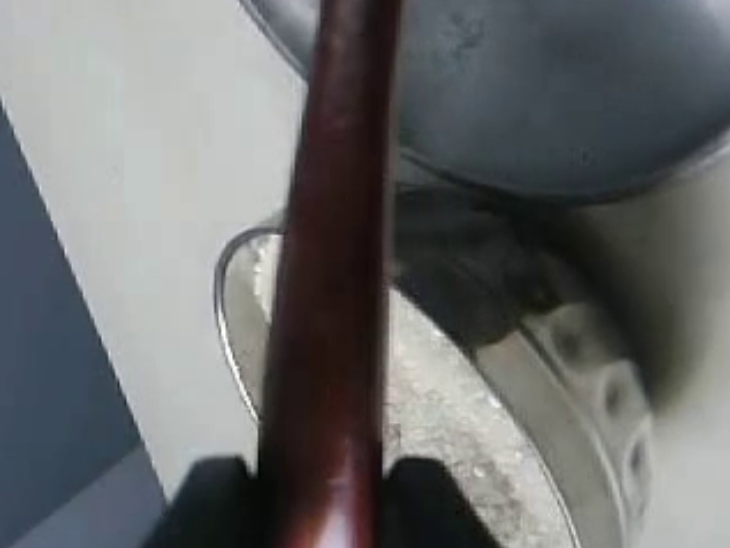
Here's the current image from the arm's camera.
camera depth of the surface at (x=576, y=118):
27.3 cm
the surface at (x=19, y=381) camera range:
101.2 cm
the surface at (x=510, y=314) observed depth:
26.0 cm
